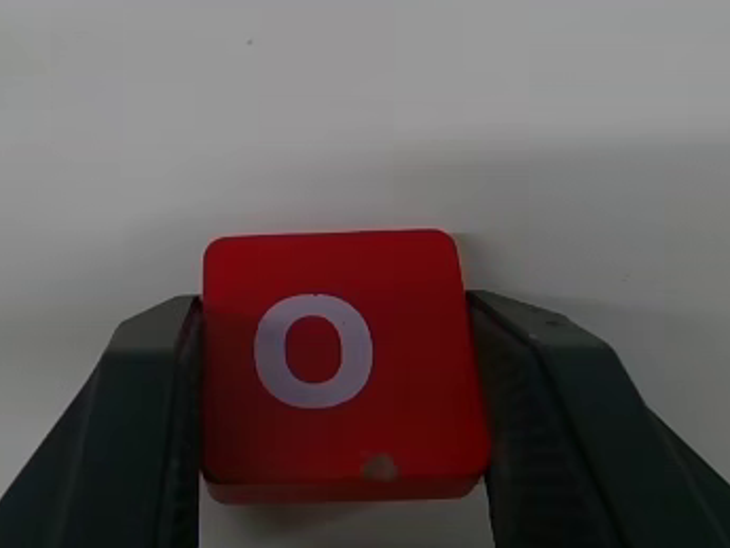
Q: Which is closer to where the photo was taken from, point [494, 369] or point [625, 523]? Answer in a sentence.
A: The nearer one is point [625, 523].
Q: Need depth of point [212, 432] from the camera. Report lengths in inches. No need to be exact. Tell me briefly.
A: Estimated at 4 inches.
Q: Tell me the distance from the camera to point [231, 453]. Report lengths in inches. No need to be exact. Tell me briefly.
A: Depth: 4 inches.
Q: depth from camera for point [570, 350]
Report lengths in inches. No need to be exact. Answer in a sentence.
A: Its depth is about 3 inches.
